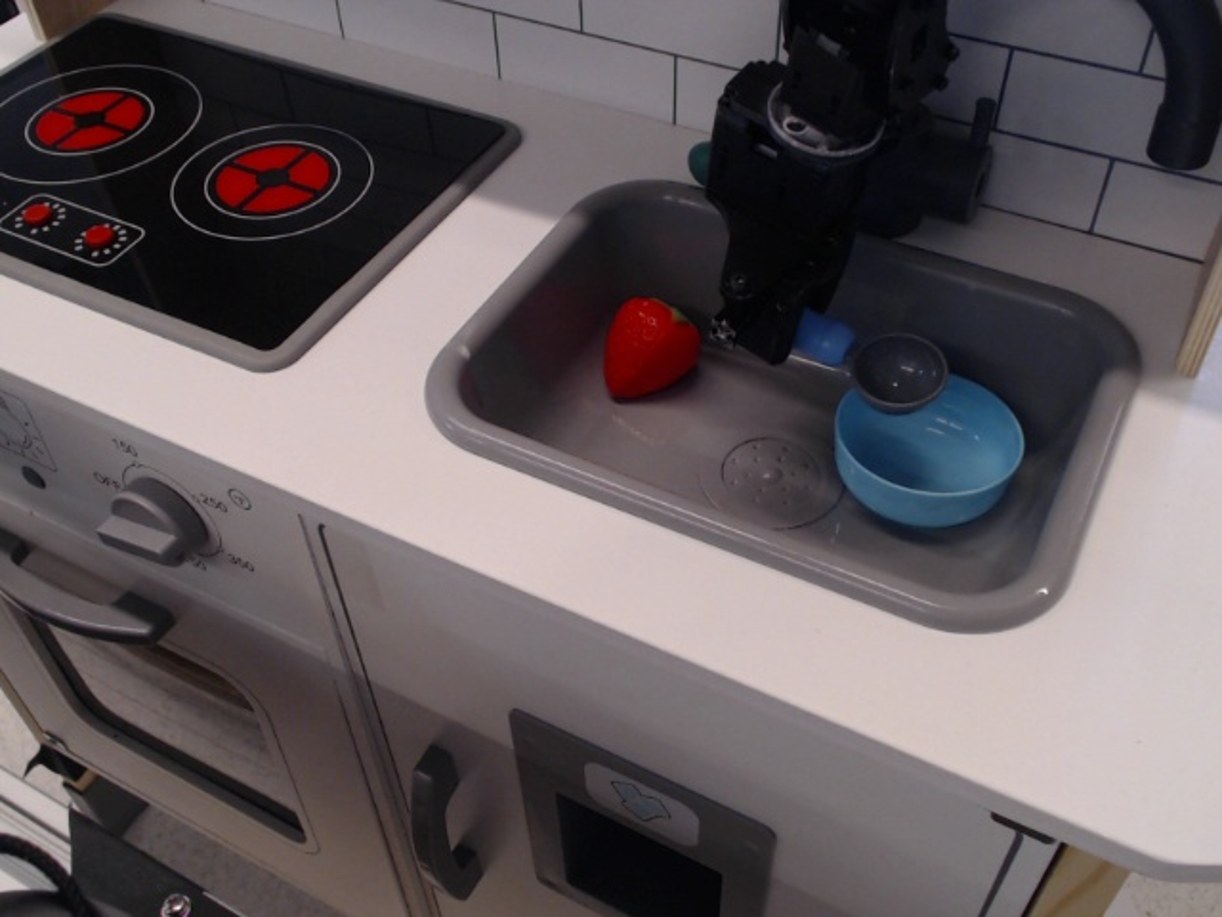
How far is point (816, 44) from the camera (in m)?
0.36
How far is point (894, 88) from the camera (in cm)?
36.0
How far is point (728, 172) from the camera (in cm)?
41.6
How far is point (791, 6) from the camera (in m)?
0.37
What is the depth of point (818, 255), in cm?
46.0
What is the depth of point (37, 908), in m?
0.26
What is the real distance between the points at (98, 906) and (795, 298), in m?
0.29
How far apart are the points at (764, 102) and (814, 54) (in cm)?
3.3
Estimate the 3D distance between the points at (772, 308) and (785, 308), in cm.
0.6
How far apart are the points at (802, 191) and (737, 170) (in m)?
0.03
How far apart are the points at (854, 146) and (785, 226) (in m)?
0.04
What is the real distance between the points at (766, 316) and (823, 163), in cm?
6.9
